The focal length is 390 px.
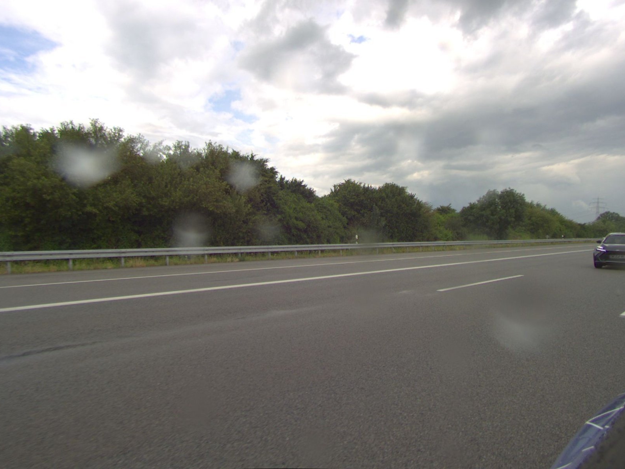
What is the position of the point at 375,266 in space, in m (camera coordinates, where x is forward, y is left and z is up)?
(16.51, -2.64, -1.29)

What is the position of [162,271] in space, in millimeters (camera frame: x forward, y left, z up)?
(14072, 5567, -1314)

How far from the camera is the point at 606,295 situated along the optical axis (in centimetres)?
960

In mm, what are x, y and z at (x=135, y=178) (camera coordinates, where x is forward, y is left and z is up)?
(26898, 12659, 3868)

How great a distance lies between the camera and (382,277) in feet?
40.9

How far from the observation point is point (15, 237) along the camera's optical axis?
21.2m

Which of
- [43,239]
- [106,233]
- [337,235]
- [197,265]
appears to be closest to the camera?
[197,265]

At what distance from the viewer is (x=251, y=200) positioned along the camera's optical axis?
110 ft

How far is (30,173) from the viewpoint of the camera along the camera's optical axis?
1934 cm

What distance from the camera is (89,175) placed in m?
21.4

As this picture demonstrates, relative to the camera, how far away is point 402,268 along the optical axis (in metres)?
15.8

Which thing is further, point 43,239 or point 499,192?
point 499,192

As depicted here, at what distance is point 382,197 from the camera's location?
45989 millimetres

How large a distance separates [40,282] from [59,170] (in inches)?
494

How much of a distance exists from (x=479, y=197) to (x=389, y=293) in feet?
216

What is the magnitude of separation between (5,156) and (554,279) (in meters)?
27.1

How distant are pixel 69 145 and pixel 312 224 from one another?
20889 millimetres

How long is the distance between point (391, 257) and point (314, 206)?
56.1ft

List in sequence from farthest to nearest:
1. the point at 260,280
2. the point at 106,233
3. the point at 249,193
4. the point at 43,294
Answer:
1. the point at 249,193
2. the point at 106,233
3. the point at 260,280
4. the point at 43,294

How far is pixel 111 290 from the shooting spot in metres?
9.27

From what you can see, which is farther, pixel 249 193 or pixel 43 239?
pixel 249 193

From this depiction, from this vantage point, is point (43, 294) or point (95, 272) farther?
point (95, 272)

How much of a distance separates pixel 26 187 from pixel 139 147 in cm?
806
